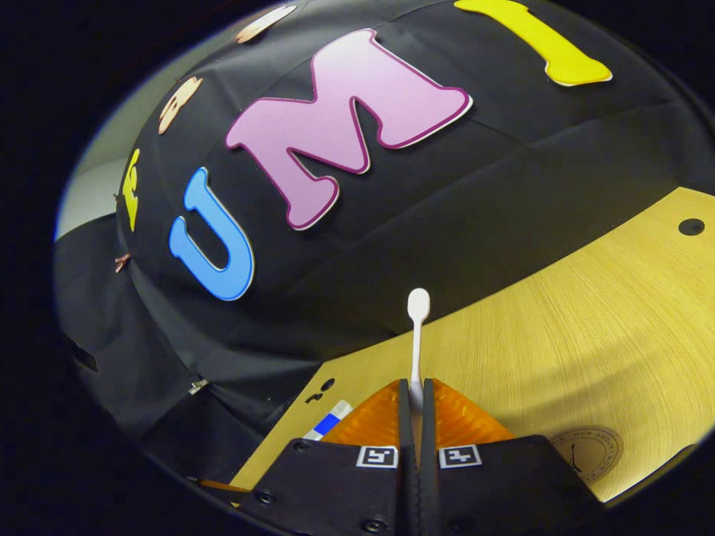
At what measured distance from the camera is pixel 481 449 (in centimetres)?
5.2

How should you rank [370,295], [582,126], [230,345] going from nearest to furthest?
[582,126] → [370,295] → [230,345]

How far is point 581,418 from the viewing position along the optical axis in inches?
3.84

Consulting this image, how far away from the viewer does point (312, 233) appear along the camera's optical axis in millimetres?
420

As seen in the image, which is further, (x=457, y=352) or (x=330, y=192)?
(x=330, y=192)

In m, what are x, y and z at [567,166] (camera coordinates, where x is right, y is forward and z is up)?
(0.304, 0.235, 0.183)

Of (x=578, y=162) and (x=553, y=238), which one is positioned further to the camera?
(x=553, y=238)

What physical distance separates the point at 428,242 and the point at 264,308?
0.424 meters

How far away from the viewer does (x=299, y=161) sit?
14.02 inches

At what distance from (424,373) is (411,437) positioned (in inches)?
12.07

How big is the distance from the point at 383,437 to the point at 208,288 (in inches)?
25.98

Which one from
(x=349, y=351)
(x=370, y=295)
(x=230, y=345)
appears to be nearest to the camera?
(x=370, y=295)

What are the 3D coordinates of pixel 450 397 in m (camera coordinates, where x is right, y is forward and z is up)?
(0.045, 0.103, -0.077)

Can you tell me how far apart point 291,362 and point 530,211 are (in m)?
0.732

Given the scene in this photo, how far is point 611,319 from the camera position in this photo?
151mm

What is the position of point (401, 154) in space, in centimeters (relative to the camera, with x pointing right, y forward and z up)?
(5.6, 31.4, 18.7)

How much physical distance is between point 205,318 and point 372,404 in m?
0.759

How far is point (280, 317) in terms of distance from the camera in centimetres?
57.1

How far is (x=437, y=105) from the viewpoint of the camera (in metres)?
0.259

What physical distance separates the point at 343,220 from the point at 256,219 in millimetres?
178

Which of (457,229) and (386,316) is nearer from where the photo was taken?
(457,229)

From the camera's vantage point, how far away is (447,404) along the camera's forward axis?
9.7 cm

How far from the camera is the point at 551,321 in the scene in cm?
23.4
